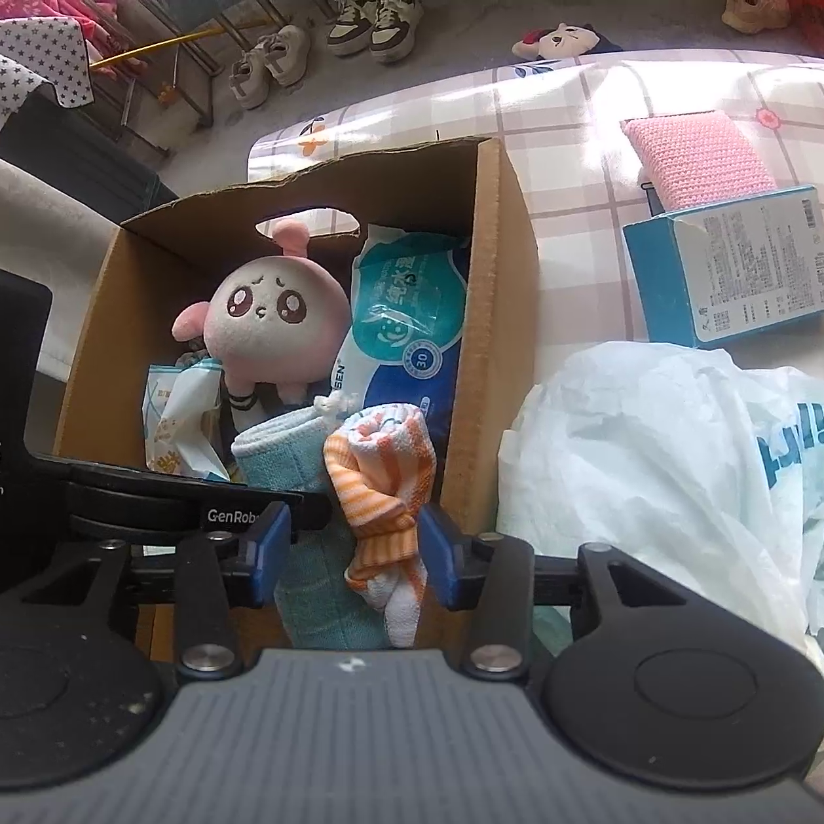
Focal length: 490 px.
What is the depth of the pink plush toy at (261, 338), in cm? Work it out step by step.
Actual span ≈ 9.3 cm
Endpoints: (224, 373), (330, 275)
Apparent span = √((330 − 224)² + (373 − 275)²) = 144 px
Distance = focal length × actual span ÷ apparent span = 490 × 9.3 ÷ 144 = 31.6 cm
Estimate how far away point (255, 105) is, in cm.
116.2
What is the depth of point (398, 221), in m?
0.284
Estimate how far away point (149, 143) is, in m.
1.259
